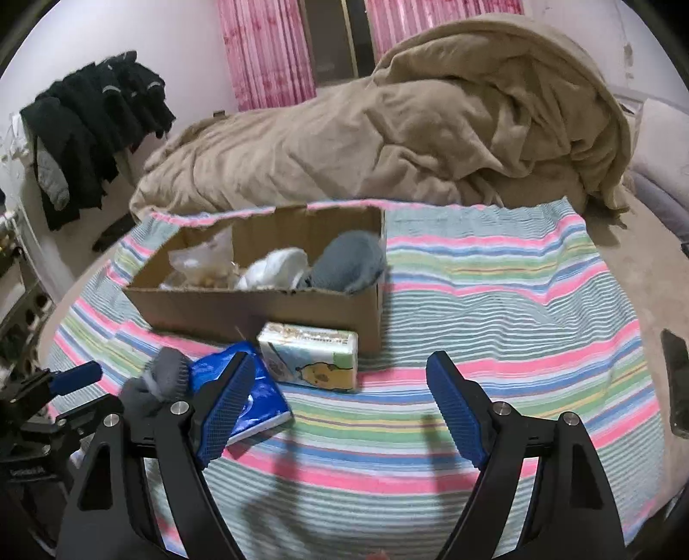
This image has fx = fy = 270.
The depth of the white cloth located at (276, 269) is 185 mm.
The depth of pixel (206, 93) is 1910 mm.
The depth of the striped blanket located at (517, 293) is 225 mm.
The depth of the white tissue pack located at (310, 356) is 160 mm.
